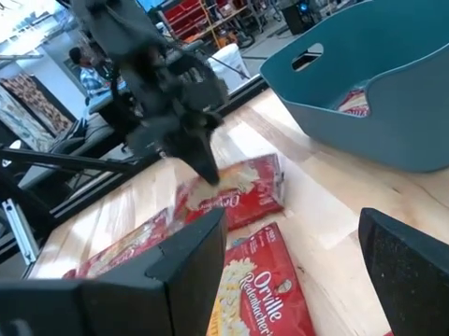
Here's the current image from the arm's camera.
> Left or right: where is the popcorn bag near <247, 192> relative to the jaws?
Left.
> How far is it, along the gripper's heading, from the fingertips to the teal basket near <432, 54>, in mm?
About 124 millimeters.
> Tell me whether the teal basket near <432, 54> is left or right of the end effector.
Right.
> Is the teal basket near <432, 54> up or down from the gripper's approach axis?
Up.
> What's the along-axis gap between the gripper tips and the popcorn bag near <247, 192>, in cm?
About 24.5 centimeters.
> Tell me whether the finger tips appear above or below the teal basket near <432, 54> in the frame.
Below.
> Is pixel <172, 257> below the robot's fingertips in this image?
Yes.
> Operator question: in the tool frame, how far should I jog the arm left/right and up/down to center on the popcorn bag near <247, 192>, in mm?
Left: 33 millimeters, down: 102 millimeters.
